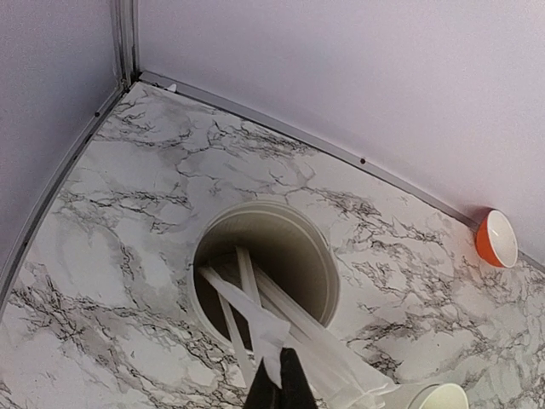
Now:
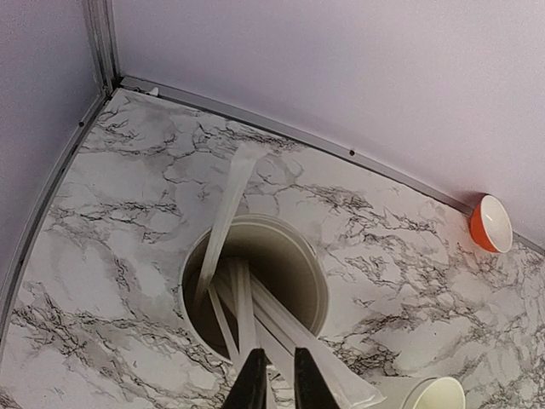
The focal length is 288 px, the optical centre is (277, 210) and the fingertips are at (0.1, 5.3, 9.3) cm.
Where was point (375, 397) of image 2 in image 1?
[388, 385]
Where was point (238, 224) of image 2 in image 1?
[251, 212]
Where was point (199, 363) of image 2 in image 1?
[199, 358]
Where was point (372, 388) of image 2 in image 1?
[385, 378]
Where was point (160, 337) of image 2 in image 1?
[161, 329]
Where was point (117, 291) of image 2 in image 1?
[121, 279]
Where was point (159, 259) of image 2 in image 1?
[166, 250]
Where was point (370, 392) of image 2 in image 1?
[384, 380]
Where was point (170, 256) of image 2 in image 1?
[178, 248]
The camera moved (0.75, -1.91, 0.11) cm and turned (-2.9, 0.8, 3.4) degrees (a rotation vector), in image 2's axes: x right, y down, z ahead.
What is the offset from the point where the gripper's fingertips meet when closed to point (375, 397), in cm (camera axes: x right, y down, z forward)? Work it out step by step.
In image 1: (388, 385)
Lens distortion: too large to triangulate
Estimated depth ~ 11.9 cm
Right of the camera ~ 4.9 cm
Down from the camera ~ 9.5 cm
Offset = (right, down, depth) - fingertips = (4.9, 9.5, 11.9) - (0.1, 5.3, 9.3) = (4.8, 4.2, 2.6) cm
Would closing now pinch that exact spot? no
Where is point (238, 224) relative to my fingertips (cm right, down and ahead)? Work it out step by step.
In image 1: (251, 212)
Lens distortion: small
With the camera's turn undone = (251, 212) rotated by (2.9, -0.8, -3.4) degrees = (247, 199)
Shift in y = 199 - 224 = -25 px
Pixels from centre = 199 - 210 = -11 px
Depth = (focal length * move down - pixels from centre * move ahead) / shift = (288 * (-1.91) - (-11) * 0.11) / (-25) = (-550.08 - (-1.21)) / (-25) = -548.87 / (-25) = 22.0 cm
Right of the camera = (x - centre x) * depth / focal length = (238 - 277) * 22.0 / 288 = -3.0 cm
Down from the camera = (y - centre y) * depth / focal length = (224 - 210) * 22.0 / 288 = 1.1 cm
Offset = (right, down, depth) - fingertips = (-3.0, 1.1, 22.0) - (0.1, 5.3, 9.3) = (-3.1, -4.2, 12.7) cm
Would closing now pinch that exact spot? no
